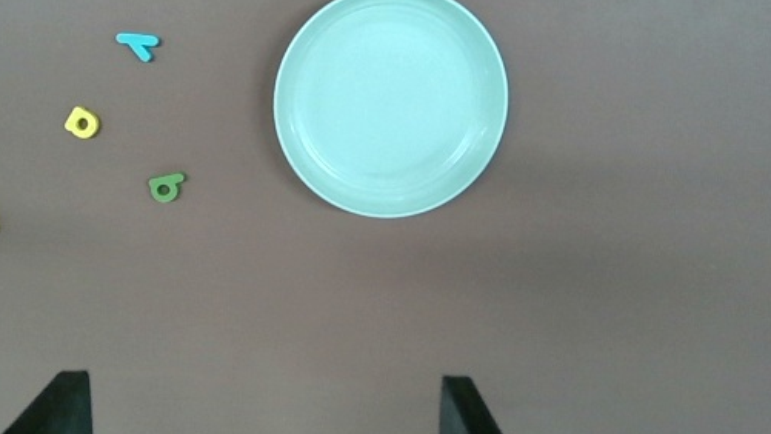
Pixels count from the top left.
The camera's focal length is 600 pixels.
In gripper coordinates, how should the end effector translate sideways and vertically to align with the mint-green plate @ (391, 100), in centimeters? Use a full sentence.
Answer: The sideways and vertical offset from the gripper's axis to the mint-green plate @ (391, 100) is 8.6 cm right and 8.0 cm up.
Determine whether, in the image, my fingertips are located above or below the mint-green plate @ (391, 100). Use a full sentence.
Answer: The fingertips appear below the mint-green plate @ (391, 100) in the image.
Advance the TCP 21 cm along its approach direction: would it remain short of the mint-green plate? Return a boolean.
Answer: True
